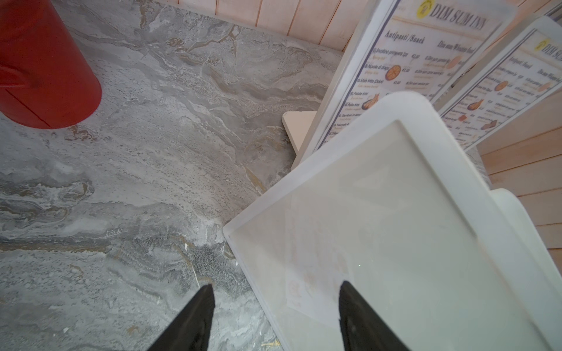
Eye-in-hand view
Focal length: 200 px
For a straight-on approach to the Special Menu holder at pixel <477, 101>, what lateral and vertical repositioning does the gripper need first? (Unit: cm)
29.6cm to the right; 5.3cm up
The Special Menu holder at pixel <477, 101> — how far ahead of the fingertips along the approach axis? (Unit: cm)
24.4cm
